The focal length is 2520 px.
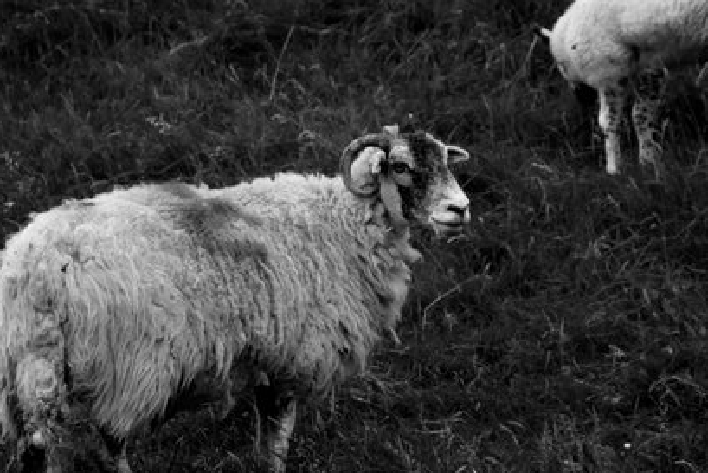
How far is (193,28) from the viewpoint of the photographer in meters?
21.9

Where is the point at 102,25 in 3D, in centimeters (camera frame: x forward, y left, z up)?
(2234, 222, 187)

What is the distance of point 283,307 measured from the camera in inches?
470

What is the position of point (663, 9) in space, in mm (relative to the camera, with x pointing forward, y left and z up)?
(17944, -2209, 1617)

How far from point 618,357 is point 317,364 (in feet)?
7.52

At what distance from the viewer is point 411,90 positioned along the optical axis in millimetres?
19738

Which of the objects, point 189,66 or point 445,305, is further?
point 189,66

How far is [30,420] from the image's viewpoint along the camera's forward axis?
34.2 feet

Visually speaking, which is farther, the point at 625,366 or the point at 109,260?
the point at 625,366

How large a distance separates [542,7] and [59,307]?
1123 centimetres

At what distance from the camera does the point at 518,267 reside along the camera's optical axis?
15.5 m

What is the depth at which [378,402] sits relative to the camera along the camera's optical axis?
13.3 m

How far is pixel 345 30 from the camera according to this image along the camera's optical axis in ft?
70.0

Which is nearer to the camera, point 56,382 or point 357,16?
point 56,382

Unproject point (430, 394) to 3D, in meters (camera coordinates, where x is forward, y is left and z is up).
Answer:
(13.34, -0.40, -0.83)

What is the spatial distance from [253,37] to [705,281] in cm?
752

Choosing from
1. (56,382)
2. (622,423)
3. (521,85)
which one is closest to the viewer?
(56,382)

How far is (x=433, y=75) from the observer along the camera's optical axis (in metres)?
20.1

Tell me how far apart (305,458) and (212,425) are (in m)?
0.99

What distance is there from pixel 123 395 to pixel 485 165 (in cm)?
726

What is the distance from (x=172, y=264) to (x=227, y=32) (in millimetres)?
10378

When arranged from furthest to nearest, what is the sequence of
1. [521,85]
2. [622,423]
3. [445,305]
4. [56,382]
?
[521,85] > [445,305] > [622,423] > [56,382]

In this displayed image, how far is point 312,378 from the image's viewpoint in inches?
475
